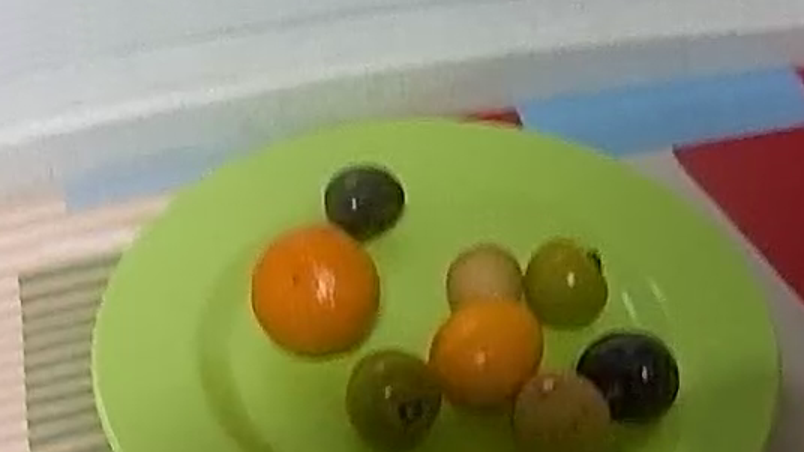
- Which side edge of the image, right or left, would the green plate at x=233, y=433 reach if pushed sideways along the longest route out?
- right
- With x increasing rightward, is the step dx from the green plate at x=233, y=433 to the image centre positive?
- yes
